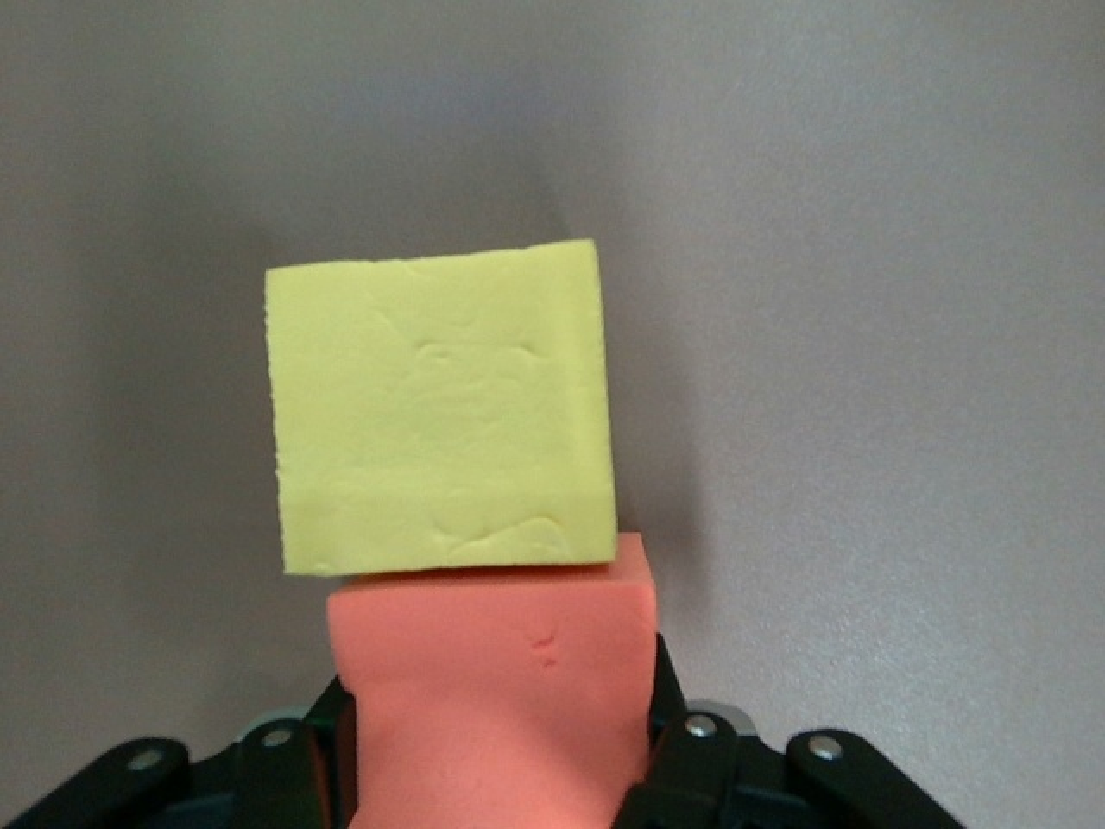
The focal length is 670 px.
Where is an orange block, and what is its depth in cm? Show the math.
Position in the image: (501, 681)
Endpoints: (358, 710), (651, 676)
Apparent span = sqrt((651 - 358)^2 + (710 - 676)^2) = 295 px
Actual span ≈ 5.5 cm
Depth = focal length * actual span / apparent span = 670 * 5.5 / 295 = 12.5 cm
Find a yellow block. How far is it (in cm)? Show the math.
Position in the image: (439, 384)
Endpoints: (275, 422), (607, 400)
Apparent span = sqrt((607 - 275)^2 + (422 - 400)^2) = 333 px
Actual span ≈ 6.3 cm
Depth = focal length * actual span / apparent span = 670 * 6.3 / 333 = 12.7 cm
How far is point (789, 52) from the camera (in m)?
0.174
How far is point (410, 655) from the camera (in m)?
0.124
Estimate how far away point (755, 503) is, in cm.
17.5
